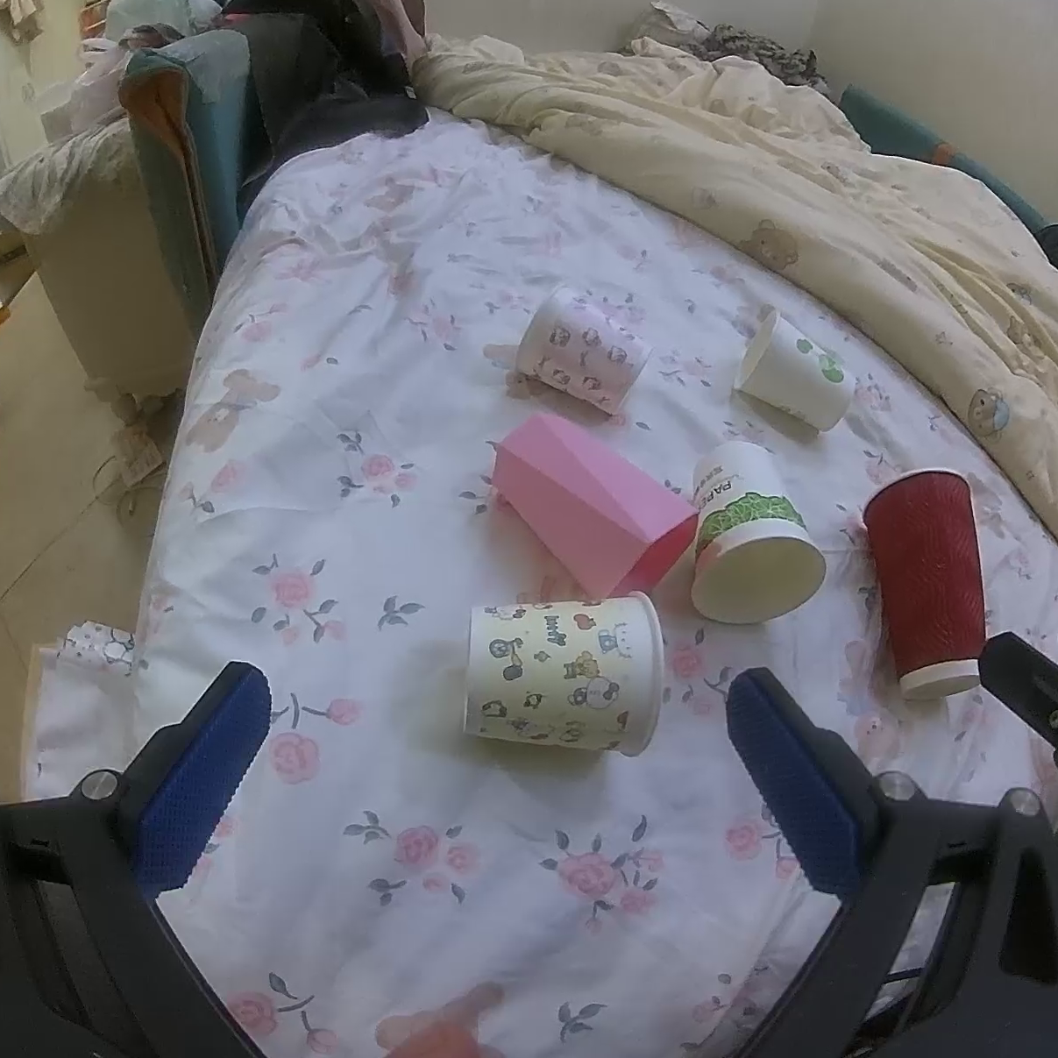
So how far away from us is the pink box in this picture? In this image, the depth of the pink box is roughly 9.3 inches.
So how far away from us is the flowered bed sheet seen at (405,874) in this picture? In this image, the depth of the flowered bed sheet is roughly 7.0 inches.
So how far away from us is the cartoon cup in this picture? In this image, the depth of the cartoon cup is roughly 7.3 inches.
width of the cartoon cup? The real-world width of the cartoon cup is close to 2.8 inches.
